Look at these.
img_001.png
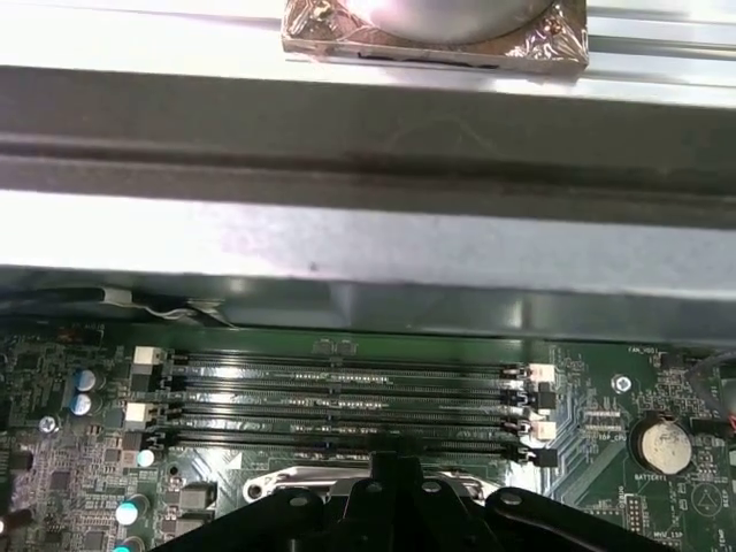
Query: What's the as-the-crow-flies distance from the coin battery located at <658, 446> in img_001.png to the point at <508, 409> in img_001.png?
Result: 61mm.
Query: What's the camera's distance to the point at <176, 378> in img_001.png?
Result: 179mm.
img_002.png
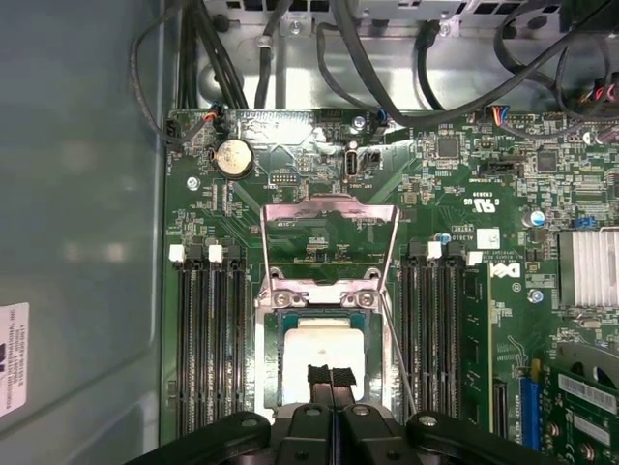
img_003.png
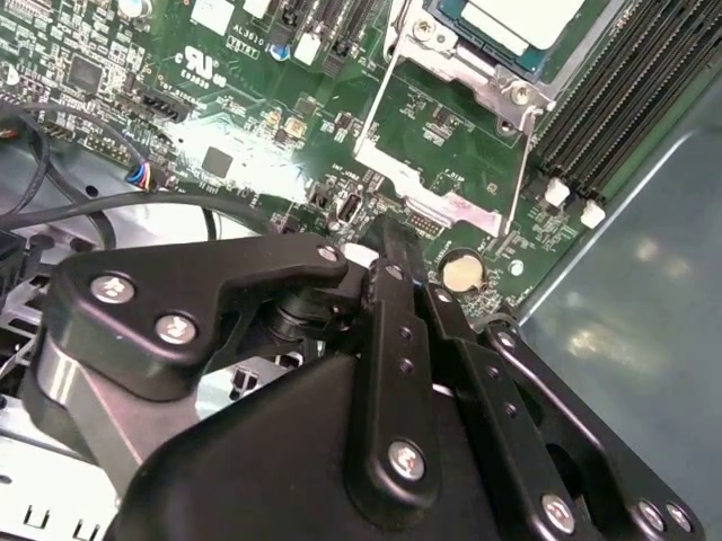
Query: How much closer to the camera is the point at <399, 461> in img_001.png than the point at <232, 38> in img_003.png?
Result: 45mm.
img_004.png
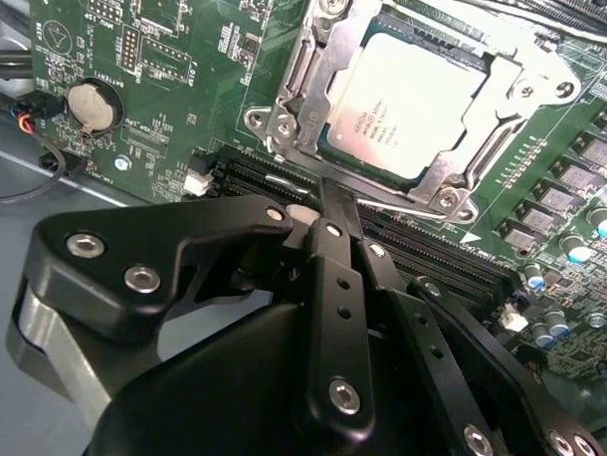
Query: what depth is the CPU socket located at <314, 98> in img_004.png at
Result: 142mm.
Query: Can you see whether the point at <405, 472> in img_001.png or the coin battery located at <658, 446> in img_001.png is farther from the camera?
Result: The coin battery located at <658, 446> in img_001.png.
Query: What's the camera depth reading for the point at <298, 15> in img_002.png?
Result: 236mm.
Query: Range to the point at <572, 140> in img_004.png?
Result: 141mm.
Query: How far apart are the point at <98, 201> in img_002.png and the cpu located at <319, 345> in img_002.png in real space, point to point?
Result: 129mm.
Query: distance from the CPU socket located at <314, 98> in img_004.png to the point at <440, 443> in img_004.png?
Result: 115mm.
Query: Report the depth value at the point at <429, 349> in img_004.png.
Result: 84mm.
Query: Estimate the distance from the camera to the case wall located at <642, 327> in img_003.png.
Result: 167mm.
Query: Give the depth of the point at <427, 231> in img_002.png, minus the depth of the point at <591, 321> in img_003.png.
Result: 32mm.
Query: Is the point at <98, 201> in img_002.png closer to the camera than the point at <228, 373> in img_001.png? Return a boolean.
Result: True
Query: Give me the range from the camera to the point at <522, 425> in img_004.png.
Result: 80mm.
